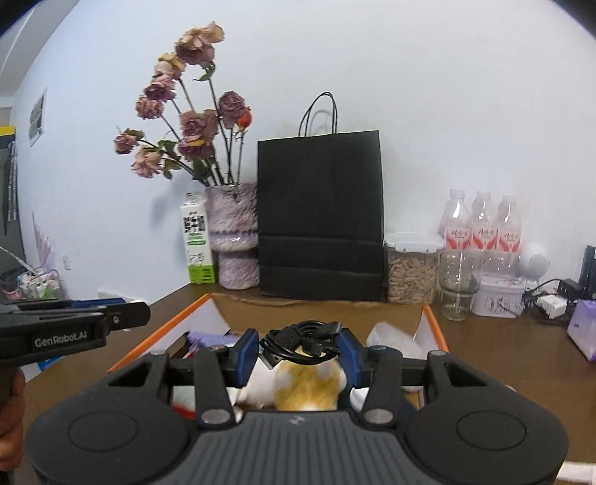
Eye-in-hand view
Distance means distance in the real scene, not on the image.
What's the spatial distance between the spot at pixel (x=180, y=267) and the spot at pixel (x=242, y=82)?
58.3 centimeters

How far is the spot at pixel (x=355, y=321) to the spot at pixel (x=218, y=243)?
36.2 centimeters

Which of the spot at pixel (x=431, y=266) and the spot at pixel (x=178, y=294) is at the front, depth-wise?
the spot at pixel (x=431, y=266)

